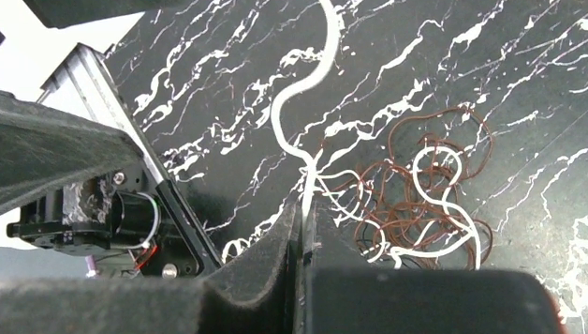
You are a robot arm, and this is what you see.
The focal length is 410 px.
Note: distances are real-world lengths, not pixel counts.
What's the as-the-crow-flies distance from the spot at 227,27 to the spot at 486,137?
Around 34.2 centimeters

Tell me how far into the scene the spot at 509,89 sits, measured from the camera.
Around 35.3 centimeters

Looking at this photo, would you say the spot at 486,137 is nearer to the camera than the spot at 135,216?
Yes

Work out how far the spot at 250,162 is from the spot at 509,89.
Around 27.4 centimeters

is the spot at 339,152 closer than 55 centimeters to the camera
Yes

